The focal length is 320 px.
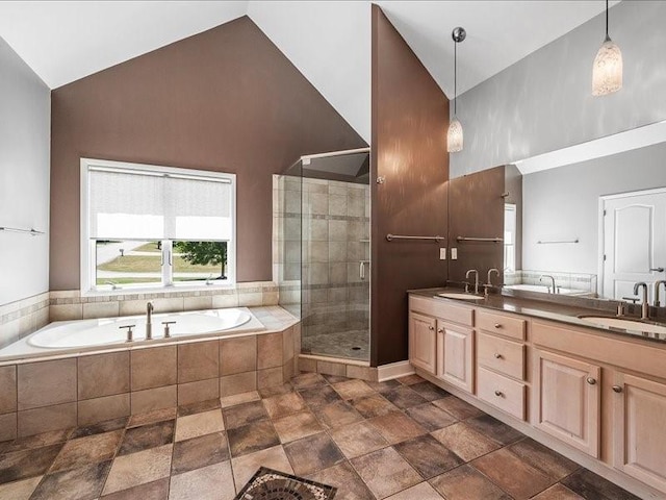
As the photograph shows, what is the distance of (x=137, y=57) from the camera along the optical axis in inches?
122

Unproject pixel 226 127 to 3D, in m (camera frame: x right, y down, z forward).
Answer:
(-1.15, -1.32, 3.45)

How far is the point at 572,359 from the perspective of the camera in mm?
1658

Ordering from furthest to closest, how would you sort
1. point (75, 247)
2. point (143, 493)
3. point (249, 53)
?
point (249, 53), point (75, 247), point (143, 493)

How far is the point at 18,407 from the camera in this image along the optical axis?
1963 millimetres

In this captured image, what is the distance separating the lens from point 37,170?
8.61 feet

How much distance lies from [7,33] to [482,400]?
161 inches

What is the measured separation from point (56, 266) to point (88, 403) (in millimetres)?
1432

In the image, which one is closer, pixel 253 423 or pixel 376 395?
pixel 253 423

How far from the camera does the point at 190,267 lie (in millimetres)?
3447

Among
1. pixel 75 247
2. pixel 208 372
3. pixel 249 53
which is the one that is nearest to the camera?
pixel 208 372

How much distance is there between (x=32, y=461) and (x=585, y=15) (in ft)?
14.1

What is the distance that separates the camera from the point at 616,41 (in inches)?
77.2

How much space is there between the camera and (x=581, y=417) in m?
1.62

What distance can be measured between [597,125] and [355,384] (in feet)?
8.33

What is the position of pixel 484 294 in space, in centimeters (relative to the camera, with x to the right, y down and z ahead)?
(124, 36, 262)

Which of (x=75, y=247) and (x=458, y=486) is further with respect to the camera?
(x=75, y=247)

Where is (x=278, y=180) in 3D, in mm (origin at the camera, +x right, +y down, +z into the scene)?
(-628, -795, 3684)

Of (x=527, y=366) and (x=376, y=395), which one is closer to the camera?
(x=527, y=366)

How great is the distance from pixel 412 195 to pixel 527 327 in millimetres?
1462

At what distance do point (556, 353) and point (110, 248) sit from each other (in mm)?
3701

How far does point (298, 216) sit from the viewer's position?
138 inches

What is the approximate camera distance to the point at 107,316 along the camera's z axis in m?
2.98
